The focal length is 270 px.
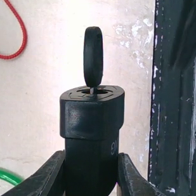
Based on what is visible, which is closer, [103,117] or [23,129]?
[103,117]

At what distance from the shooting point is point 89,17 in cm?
41.3

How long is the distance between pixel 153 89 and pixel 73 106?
0.994 ft

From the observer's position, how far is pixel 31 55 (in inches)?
16.13

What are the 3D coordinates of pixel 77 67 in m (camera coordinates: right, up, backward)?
(-0.031, 0.045, -0.408)

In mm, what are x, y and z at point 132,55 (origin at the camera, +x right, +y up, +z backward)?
(52, 64, -409)

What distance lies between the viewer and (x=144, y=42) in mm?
410

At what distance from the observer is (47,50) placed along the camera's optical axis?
0.41m

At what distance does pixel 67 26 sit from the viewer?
41.2 centimetres

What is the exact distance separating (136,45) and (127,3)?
0.07 metres

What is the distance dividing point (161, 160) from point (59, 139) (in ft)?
0.51

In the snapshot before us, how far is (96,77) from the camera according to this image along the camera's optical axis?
0.13m

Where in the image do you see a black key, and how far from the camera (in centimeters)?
[92,60], 12.6 centimeters

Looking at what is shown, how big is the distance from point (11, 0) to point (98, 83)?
0.34 meters

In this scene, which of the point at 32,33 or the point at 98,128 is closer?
the point at 98,128

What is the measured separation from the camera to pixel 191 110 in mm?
398

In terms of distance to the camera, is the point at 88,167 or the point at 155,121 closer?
the point at 88,167

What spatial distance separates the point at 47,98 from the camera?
0.41 meters
